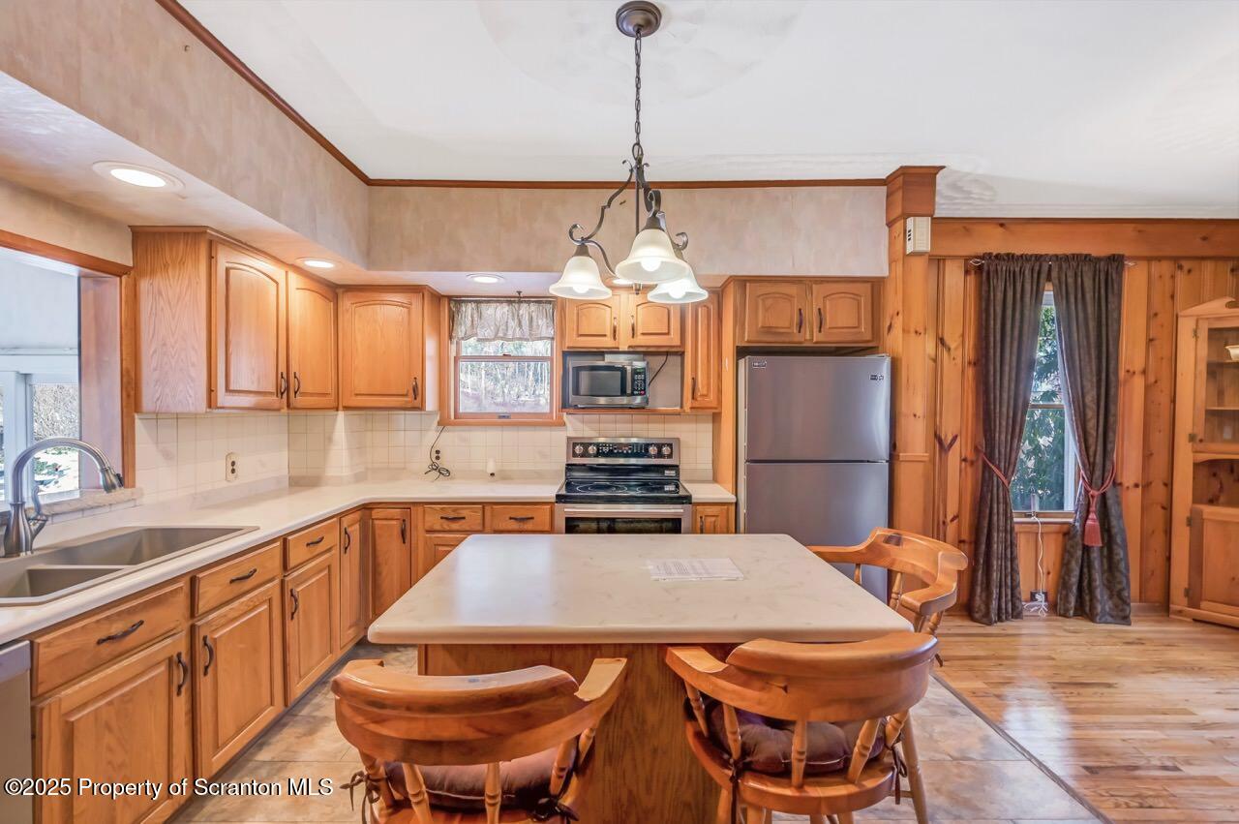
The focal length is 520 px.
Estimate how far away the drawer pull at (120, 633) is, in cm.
145.8
